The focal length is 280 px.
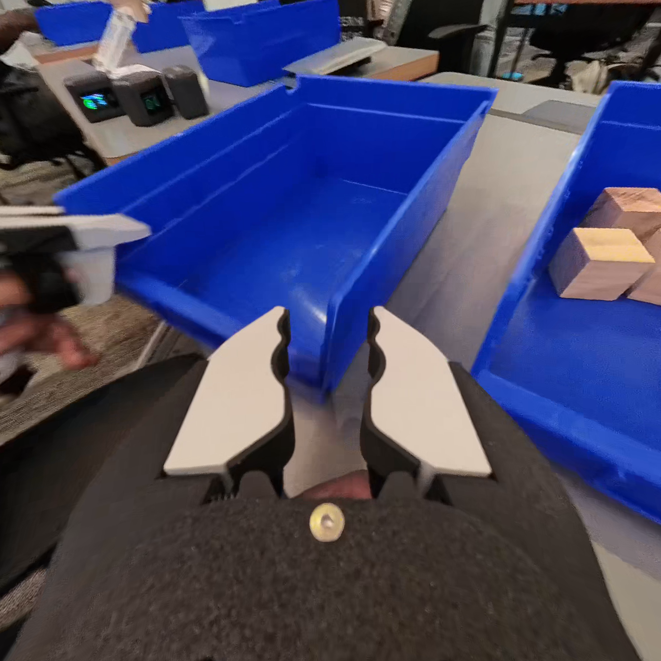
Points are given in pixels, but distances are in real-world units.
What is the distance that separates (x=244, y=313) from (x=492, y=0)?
1564 mm

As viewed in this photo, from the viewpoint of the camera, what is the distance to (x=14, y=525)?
16.7cm

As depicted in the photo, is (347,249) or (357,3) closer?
(347,249)

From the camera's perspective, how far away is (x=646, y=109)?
22.2 centimetres

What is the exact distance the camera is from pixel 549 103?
48.2cm

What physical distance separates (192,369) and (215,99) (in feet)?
2.28

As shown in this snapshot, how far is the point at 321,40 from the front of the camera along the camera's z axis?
641mm

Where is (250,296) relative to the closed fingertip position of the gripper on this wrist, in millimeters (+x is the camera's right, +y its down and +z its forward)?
(-72, -21, 110)

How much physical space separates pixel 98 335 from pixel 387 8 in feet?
9.16

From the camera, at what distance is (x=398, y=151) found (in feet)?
0.98

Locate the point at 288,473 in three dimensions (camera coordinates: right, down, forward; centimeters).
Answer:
(-2.5, 8.5, 16.5)

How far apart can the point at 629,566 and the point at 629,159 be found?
0.31 m

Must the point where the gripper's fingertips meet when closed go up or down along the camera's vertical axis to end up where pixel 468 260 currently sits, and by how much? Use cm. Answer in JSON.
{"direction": "up", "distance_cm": 5.7}

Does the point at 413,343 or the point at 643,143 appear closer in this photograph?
the point at 413,343

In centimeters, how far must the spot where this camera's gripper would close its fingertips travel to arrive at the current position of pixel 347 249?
15.6

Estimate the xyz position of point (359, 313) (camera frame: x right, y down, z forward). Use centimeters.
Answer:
(1.6, -0.9, 15.6)

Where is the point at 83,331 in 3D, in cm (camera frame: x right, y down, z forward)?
(-109.0, 0.4, 122.6)

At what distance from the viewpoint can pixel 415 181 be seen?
31.0 cm

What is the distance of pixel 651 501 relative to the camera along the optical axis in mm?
115

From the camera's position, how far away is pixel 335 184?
356 mm

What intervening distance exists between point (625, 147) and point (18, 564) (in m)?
0.53

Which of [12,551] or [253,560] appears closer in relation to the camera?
[253,560]

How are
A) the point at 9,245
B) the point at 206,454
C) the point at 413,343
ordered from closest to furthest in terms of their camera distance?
the point at 206,454 < the point at 413,343 < the point at 9,245

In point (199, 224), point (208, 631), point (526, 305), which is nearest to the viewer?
point (208, 631)

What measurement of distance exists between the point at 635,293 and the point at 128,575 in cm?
32.2

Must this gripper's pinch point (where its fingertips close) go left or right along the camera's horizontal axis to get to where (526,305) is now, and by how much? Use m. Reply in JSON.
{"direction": "right", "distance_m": 0.159}

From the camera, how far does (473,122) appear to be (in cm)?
20.9
